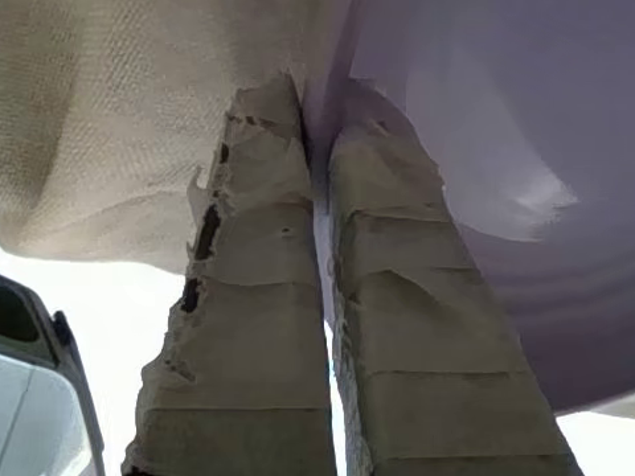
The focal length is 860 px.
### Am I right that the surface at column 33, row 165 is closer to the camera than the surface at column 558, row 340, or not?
Yes

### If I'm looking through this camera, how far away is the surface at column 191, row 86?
Around 13.5 cm

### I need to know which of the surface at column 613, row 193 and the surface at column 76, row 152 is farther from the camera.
The surface at column 613, row 193

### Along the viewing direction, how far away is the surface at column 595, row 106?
Around 18.9 cm

